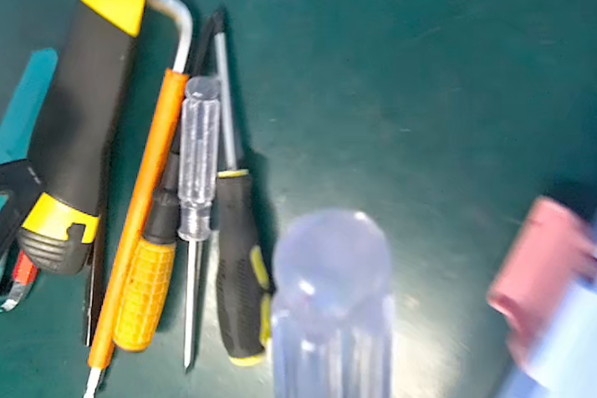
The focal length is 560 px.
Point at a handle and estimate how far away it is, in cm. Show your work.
Location: (242, 272)
Endpoints: (243, 170), (244, 365)
Size in the image = sqrt((244 - 243)**2 + (365 - 170)**2) = 195 px
Actual size ~ 8.6 cm
Depth = focal length * actual size / size in the image = 560 * 8.6 / 195 = 24.7 cm
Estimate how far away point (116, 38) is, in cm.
26.5
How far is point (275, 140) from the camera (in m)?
0.27
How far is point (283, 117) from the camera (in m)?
0.27
